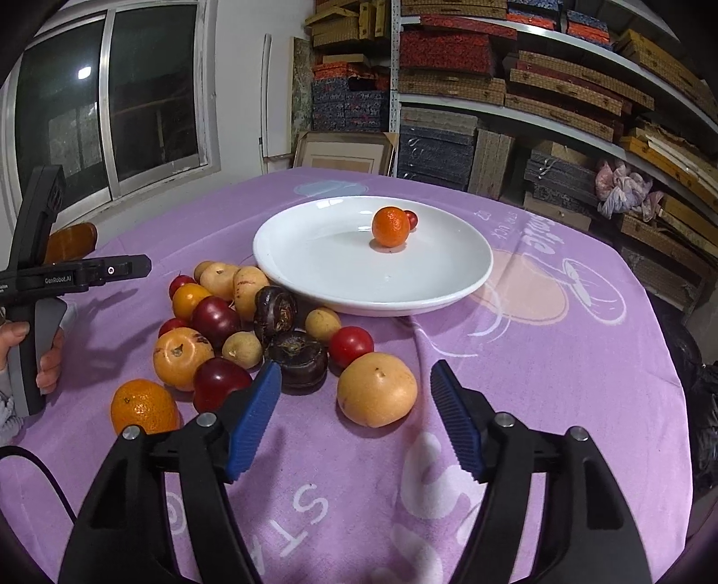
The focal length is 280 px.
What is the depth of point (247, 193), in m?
0.561
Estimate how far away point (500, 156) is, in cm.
105.2
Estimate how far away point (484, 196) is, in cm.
120.2
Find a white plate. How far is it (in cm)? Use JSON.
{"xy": [315, 248], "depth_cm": 32.3}
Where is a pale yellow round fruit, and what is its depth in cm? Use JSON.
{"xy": [377, 390], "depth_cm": 14.3}
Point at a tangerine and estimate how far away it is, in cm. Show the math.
Position in the image: (390, 226)
Edge pixels: (391, 206), (391, 247)
Size in pixels = 247 - 206 = 41 px
Real size ~ 4.8 cm
Distance from the camera = focal length * real size / size in pixels = 280 * 4.8 / 41 = 32.8 cm
